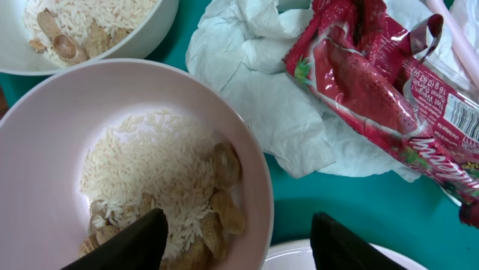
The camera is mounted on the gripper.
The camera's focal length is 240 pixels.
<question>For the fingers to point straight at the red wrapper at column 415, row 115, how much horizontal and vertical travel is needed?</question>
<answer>6.9 centimeters right; 3.8 centimeters up</answer>
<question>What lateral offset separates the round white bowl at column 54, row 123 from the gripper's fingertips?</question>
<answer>8.2 centimeters left</answer>
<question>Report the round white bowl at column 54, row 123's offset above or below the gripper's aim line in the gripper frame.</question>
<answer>3.0 centimeters up</answer>
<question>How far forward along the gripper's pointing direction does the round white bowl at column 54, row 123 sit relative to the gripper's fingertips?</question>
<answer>approximately 2.8 centimeters</answer>
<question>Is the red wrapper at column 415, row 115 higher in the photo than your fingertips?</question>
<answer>yes</answer>
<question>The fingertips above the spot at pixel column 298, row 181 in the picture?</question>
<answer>no</answer>
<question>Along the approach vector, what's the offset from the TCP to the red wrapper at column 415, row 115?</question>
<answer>approximately 1.8 centimeters</answer>
